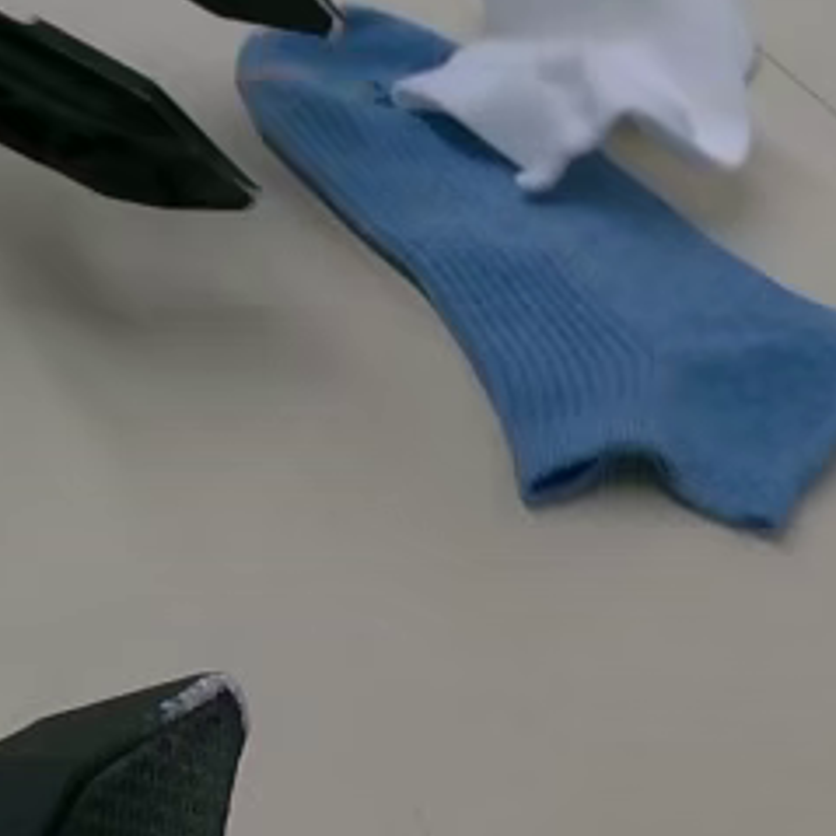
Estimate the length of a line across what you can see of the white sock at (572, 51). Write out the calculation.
Physical span ≈ 7.3 cm
Edge pixels: (468, 47), (755, 59)
Span in pixels = √((755 - 468)² + (59 - 47)²) = 287 px
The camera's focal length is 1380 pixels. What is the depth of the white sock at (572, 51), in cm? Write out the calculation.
Distance = focal length · physical span / span in pixels = 1380 · 7.3 / 287 = 35.1 cm
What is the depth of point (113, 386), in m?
0.28
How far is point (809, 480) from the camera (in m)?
0.28
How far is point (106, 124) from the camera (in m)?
0.26
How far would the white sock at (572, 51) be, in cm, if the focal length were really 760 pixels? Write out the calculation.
Distance = focal length · physical span / span in pixels = 760 · 7.3 / 287 = 19.3 cm
